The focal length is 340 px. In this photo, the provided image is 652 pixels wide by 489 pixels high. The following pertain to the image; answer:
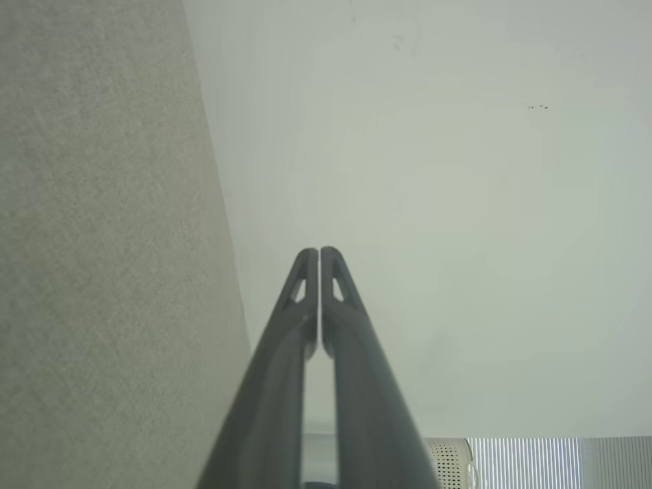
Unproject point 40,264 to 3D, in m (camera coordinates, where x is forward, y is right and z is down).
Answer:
(0.157, -0.135, 0.010)

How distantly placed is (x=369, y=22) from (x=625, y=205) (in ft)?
1.932

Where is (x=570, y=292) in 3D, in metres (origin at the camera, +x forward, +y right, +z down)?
(0.725, 0.543, 0.107)

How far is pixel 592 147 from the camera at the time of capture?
587 mm

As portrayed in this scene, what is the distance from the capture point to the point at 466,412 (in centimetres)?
88.5

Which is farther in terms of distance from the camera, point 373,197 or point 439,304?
point 439,304

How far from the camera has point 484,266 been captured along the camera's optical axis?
742mm

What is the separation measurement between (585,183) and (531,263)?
0.617ft

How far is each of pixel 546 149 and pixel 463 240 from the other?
0.757 ft

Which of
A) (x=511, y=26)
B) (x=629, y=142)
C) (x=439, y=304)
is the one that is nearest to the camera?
(x=511, y=26)

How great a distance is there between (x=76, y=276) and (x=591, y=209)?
32.34 inches

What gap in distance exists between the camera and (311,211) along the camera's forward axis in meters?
0.685

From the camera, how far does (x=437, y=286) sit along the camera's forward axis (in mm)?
779

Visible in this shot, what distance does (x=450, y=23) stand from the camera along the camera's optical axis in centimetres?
48.7

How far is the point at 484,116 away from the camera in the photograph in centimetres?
56.6

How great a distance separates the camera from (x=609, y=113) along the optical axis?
1.811ft

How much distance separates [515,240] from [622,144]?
25.5cm

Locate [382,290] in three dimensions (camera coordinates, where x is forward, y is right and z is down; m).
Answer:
(0.802, 0.135, 0.110)

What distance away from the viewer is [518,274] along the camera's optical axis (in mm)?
723

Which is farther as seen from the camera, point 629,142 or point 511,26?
point 629,142

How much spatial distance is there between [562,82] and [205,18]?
1.912ft

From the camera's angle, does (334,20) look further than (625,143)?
No

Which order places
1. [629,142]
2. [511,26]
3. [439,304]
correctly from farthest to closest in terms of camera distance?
[439,304] → [629,142] → [511,26]
